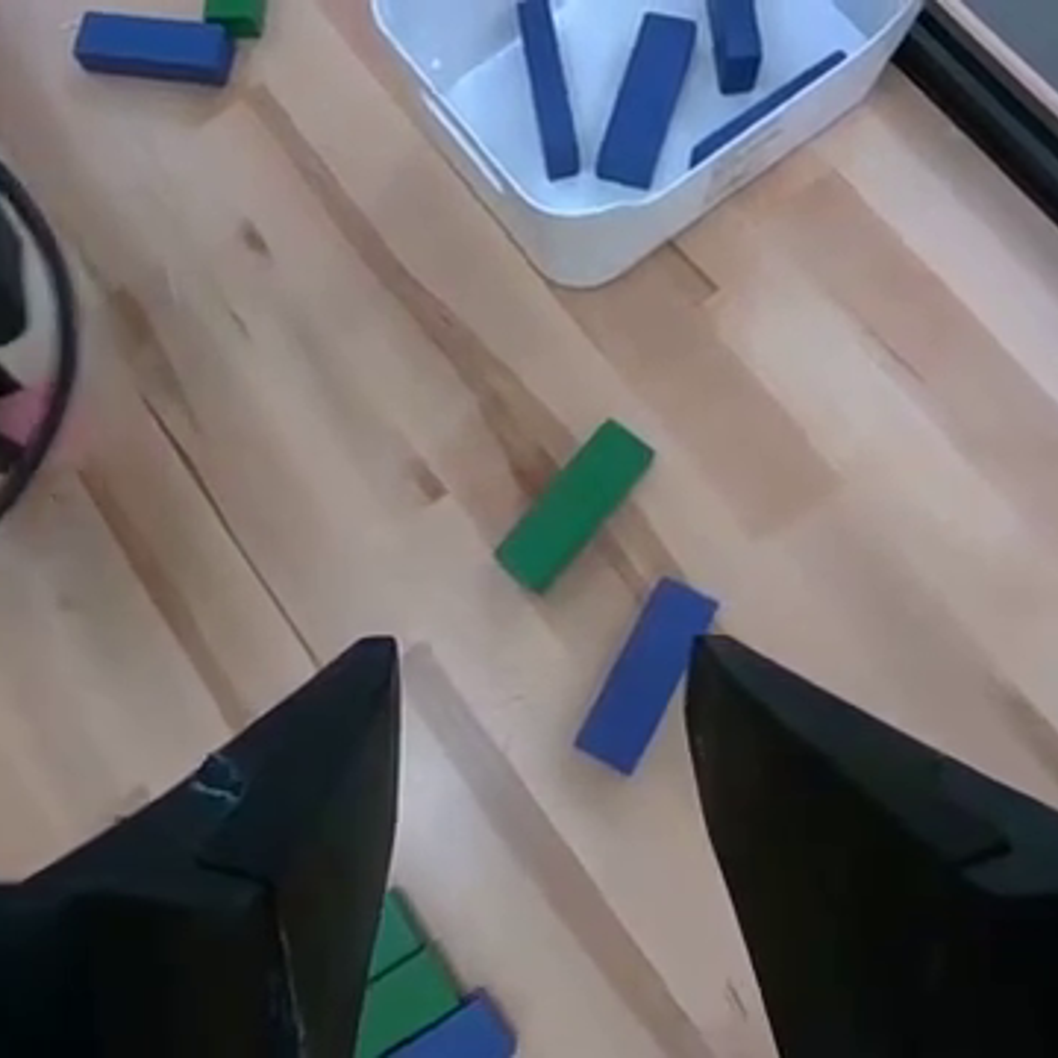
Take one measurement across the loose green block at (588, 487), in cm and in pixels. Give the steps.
Physical size ≈ 7.5 cm
Edge pixels: (516, 577), (633, 434)
Apparent size = √((633 − 516)² + (577 − 434)²) = 185 px
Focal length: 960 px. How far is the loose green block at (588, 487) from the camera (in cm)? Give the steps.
Distance from the camera = focal length × physical size / apparent size = 960 × 7.5 / 185 = 38.9 cm
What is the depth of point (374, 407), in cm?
41.9
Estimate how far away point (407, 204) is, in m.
0.437
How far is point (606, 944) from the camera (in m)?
0.362
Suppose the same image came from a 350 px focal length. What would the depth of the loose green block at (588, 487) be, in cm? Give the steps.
Distance from the camera = focal length × physical size / apparent size = 350 × 7.5 / 185 = 14.2 cm
